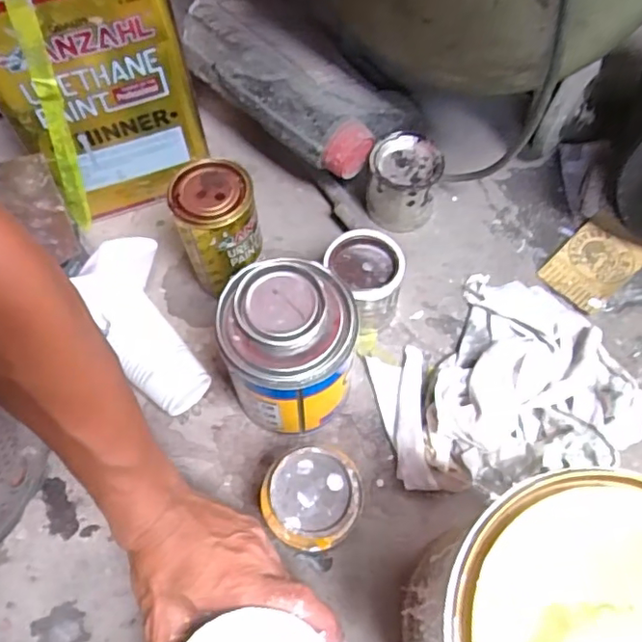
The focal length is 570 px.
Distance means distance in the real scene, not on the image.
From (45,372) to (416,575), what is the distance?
1.069 feet

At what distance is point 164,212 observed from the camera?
62.3cm

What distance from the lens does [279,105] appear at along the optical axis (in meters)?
0.563

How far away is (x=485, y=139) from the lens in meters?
0.700

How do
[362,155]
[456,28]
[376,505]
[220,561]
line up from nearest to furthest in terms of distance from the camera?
1. [220,561]
2. [456,28]
3. [376,505]
4. [362,155]

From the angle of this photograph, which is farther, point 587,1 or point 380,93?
point 380,93

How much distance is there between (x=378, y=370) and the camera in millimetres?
540

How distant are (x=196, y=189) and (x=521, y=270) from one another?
0.339m

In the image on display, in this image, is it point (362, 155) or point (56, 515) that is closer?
point (56, 515)

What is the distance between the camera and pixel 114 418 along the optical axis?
1.089 feet

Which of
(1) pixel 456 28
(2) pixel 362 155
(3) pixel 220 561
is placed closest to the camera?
(3) pixel 220 561

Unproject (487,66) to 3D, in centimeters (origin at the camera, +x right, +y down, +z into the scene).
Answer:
(13.6, -20.7, 46.8)

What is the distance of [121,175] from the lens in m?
0.574

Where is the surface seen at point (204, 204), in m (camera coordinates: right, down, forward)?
(-0.095, -0.095, 0.467)

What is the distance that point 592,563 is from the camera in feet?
0.920

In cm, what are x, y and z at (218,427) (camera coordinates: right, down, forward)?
(-9.2, 9.6, 51.6)

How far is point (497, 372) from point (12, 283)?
1.289ft

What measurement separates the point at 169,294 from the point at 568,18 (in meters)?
0.415

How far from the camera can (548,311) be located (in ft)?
1.855

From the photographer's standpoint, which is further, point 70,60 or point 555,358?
point 555,358

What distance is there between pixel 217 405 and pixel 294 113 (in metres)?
0.288

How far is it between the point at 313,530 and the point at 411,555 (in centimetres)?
10.4

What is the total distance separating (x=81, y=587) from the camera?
460 millimetres
